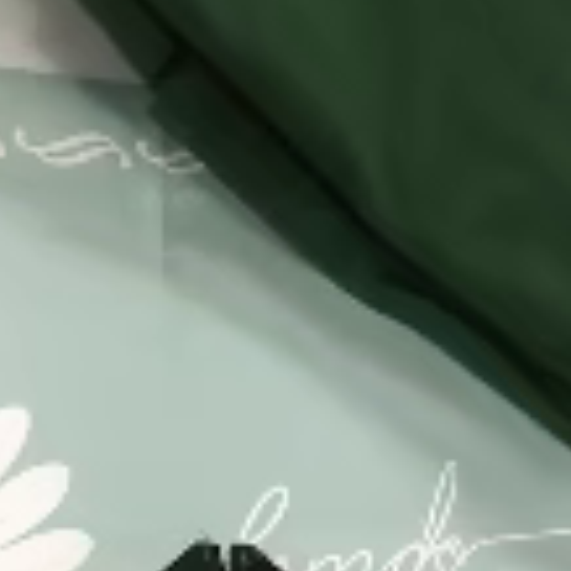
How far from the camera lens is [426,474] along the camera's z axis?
0.389 meters

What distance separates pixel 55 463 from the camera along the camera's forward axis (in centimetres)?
32.1

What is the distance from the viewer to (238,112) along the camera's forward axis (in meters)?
0.354

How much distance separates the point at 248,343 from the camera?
1.168 feet

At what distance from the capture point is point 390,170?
1.175 feet

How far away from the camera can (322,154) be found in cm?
35.2

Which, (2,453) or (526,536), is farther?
(526,536)

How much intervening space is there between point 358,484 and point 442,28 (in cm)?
13.5

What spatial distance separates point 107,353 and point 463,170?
119 mm

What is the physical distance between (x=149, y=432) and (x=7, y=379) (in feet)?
0.139

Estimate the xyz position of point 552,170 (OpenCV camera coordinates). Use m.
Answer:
(0.081, -0.035, 0.391)

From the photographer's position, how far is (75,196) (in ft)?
1.083

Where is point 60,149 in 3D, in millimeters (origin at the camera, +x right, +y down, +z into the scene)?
(-58, -35, 329)

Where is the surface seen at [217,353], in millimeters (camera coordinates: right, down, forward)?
(-19, 19, 350)

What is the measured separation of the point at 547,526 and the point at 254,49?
190mm

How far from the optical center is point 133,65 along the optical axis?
0.341 meters

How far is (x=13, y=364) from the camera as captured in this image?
1.040 feet

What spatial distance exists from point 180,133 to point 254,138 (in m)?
0.022

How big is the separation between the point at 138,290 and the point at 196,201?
3.1cm
